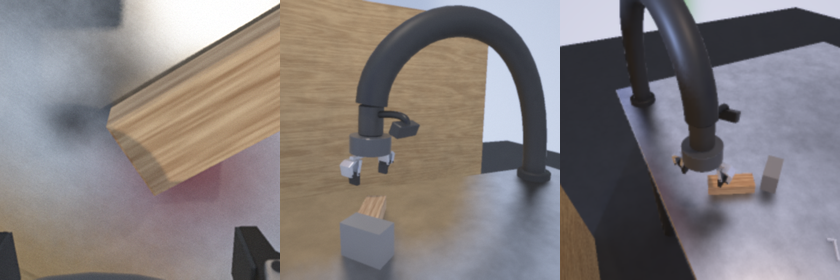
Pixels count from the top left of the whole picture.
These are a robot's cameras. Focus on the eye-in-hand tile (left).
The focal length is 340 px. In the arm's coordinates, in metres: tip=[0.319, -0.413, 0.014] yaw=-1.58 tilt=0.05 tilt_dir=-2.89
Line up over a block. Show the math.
Block: at (247, 89)
Where the gripper would land: (130, 172)
Gap right in the image ≈ 0.049 m
Gap up in the image ≈ 0.049 m
Image right, in the arm's axes = (cos(yaw), sin(yaw)) = (cos(-1.58), sin(-1.58)) = (-0.009, -1.000)
Image up, in the arm's axes = (-sin(yaw), cos(yaw)) = (1.000, -0.009)
Move = gap right × image right + gap up × image up = 0.049 × (-0.009, -1.000) + 0.049 × (1.000, -0.009) = (0.049, -0.049) m
New position = tip + move = (0.319, -0.413) + (0.049, -0.049) = (0.368, -0.462) m
Length of the move = √(0.049² + (-0.049)²) = 0.069 m
Already lined up (within 0.02 m)? 0.069 ≥ 0.02, so no
